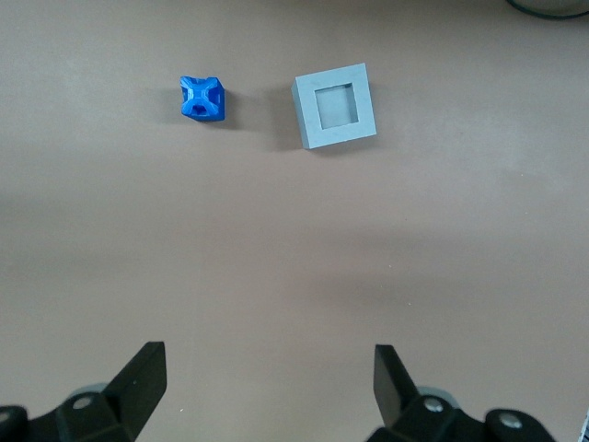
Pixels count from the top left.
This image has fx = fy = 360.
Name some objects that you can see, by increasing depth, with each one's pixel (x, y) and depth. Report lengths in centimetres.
blue plastic cube: [203, 98], 42.6 cm
light blue square block: [334, 106], 46.5 cm

